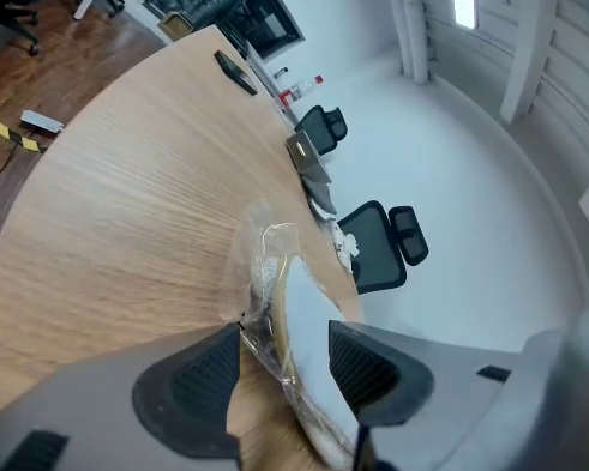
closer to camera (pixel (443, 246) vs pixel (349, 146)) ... Pixel (443, 246).
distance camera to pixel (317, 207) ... 0.47 m.
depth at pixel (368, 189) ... 1.66 m.
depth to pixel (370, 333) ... 0.07 m.
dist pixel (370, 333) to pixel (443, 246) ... 1.64 m.
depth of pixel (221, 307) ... 0.12 m.
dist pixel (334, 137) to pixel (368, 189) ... 0.62 m.
